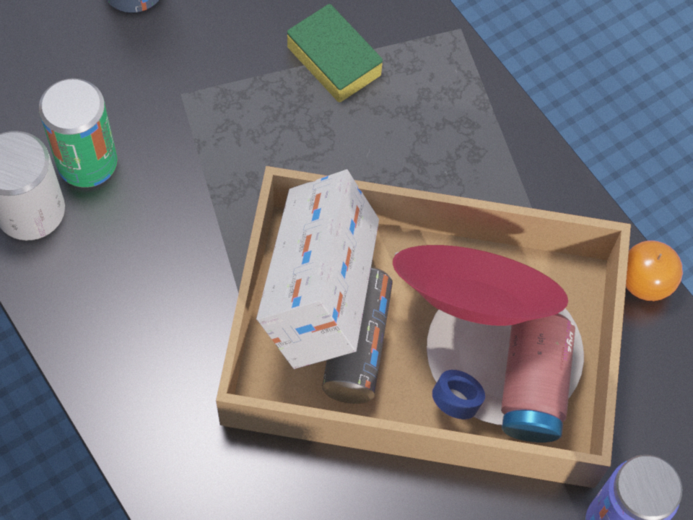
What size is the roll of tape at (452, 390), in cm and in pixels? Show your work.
Actual size ~ 4.9 cm
Endpoints: (436, 381), (479, 407)
Apparent size = sqrt((479 - 436)**2 + (407 - 381)**2) = 50 px
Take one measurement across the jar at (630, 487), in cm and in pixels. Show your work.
Actual size ~ 7.1 cm
Endpoints: (603, 487), (681, 487)
Apparent size = 681 - 603 = 78 px
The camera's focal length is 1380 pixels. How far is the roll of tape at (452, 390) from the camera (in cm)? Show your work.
Distance = focal length * actual size / apparent size = 1380 * 4.9 / 50 = 135.2 cm
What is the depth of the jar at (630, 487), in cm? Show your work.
Distance = focal length * actual size / apparent size = 1380 * 7.1 / 78 = 125.6 cm
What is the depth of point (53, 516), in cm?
228.0
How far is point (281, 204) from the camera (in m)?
1.483
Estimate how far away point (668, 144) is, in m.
2.621
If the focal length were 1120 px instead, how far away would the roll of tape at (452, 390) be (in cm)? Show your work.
Distance = focal length * actual size / apparent size = 1120 * 4.9 / 50 = 109.8 cm
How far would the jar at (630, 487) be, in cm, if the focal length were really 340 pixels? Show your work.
Distance = focal length * actual size / apparent size = 340 * 7.1 / 78 = 30.9 cm
